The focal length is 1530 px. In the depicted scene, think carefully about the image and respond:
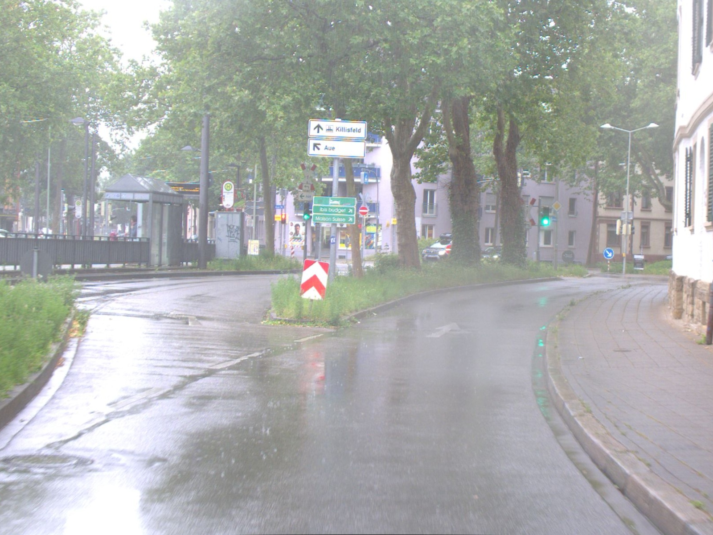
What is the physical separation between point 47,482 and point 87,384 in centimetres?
585

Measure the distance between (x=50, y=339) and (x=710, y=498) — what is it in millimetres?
8889

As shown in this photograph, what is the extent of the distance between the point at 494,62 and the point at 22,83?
138 ft

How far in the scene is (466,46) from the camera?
1507 inches

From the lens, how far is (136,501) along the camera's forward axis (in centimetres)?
906

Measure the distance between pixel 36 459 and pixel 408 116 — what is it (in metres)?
31.2

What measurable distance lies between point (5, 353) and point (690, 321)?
19160mm

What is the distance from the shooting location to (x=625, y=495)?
9.46m

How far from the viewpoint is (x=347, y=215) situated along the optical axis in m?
35.6

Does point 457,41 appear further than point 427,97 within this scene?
No

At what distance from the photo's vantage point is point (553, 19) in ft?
152

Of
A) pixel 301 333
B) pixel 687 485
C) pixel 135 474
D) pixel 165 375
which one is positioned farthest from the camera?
pixel 301 333

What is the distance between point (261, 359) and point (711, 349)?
11178 millimetres

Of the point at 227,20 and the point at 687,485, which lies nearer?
the point at 687,485

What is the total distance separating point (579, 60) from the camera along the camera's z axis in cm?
5799

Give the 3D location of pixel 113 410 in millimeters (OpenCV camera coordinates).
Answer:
(-2146, 1255, 13497)

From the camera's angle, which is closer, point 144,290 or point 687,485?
point 687,485

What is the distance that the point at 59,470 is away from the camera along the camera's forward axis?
10.0 m

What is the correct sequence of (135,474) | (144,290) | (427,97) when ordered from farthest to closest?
1. (427,97)
2. (144,290)
3. (135,474)

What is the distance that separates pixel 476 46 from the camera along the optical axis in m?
38.2

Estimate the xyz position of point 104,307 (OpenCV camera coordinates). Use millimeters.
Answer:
(-3950, 619, 23885)

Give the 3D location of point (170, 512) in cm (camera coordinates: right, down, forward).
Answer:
(-104, 136, 854)

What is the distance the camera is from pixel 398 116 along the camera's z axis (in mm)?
39775
